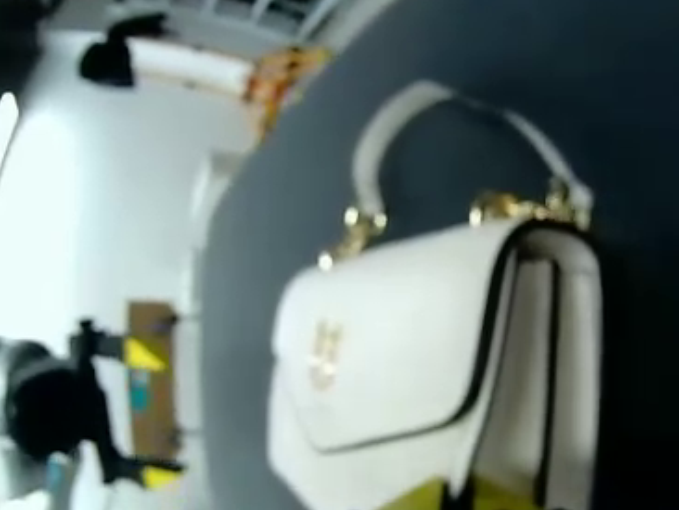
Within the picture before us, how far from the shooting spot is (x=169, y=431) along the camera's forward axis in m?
1.96

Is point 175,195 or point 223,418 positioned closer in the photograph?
point 223,418

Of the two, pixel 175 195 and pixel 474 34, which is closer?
pixel 474 34

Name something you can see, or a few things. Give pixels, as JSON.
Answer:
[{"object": "bag", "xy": [420, 368]}]

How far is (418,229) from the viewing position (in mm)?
228

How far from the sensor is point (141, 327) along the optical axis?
77.07 inches

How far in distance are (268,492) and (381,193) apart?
37.4cm

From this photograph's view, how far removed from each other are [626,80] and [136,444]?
7.862 ft

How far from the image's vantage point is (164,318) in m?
2.04

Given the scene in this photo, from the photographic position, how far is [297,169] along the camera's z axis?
43.8cm

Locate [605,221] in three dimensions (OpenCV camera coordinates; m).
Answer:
(0.099, -0.017, 0.126)

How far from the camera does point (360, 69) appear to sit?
354 millimetres

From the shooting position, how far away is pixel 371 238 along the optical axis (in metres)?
0.27

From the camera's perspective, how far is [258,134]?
124.06 inches

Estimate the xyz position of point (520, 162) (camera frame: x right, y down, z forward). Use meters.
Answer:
(0.081, -0.046, 0.169)

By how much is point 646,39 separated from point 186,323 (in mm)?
2751

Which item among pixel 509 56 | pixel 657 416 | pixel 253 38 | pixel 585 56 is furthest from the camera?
pixel 253 38

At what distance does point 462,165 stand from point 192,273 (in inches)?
105.70
